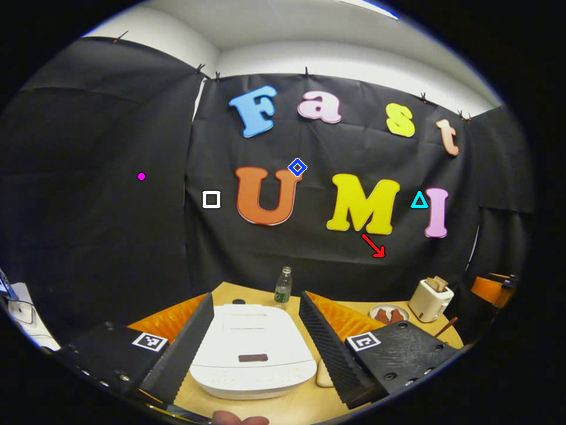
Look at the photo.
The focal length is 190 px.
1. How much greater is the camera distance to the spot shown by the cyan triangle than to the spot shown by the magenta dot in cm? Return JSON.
{"estimate_cm": 18.4}
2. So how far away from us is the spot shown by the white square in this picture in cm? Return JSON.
{"estimate_cm": 85.6}
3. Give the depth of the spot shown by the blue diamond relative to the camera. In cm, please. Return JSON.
{"estimate_cm": 84.3}
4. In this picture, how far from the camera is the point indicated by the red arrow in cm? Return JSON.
{"estimate_cm": 80.7}
